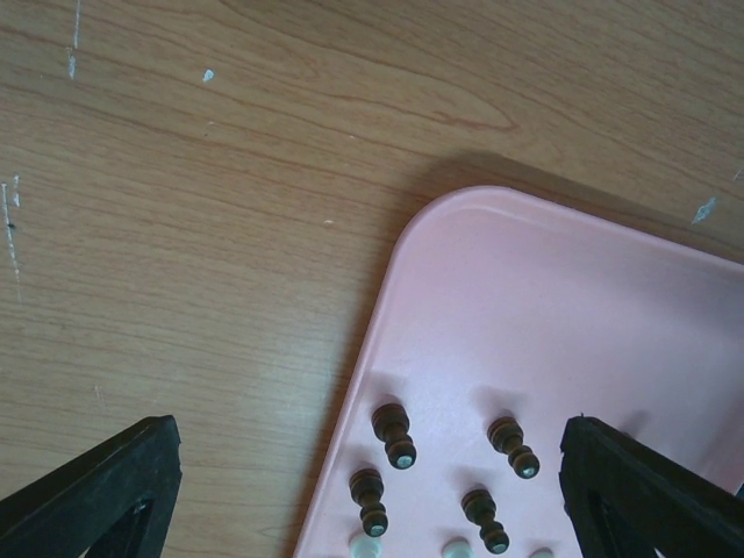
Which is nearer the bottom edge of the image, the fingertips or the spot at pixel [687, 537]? the spot at pixel [687, 537]
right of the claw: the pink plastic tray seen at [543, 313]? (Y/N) Y
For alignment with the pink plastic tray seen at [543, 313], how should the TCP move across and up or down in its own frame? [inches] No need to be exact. 3 in to the right and 1 in down
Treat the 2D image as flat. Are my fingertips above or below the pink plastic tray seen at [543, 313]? below
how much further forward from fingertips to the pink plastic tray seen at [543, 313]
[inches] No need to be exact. 4 in
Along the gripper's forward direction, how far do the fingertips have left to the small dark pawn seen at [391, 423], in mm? 75 mm
